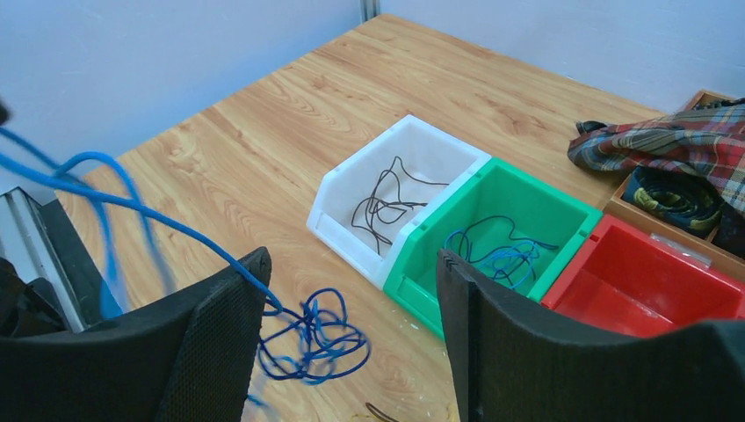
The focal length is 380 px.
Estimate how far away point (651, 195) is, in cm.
40.9
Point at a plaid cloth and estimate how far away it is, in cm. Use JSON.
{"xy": [689, 142], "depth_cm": 34.5}
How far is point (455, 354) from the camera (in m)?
0.115
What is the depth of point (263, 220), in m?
0.484
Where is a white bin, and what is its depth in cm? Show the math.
Pixel: (441, 160)
Endpoints: (336, 253), (438, 129)
Size in the image = √((438 − 336)² + (253 − 129)²) = 161 px
Real size ≈ 18.6 cm
Depth = focal length × real size ÷ size in the image = 380 × 18.6 ÷ 161 = 43.9 cm
